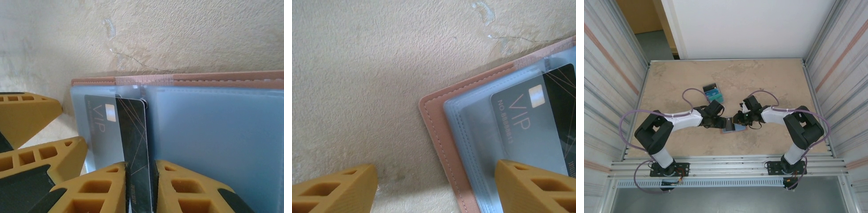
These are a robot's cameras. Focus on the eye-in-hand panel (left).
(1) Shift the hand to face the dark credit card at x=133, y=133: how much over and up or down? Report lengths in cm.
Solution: Left 0.5cm and up 1.4cm.
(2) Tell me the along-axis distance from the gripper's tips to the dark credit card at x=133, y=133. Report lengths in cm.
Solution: 1.3cm.
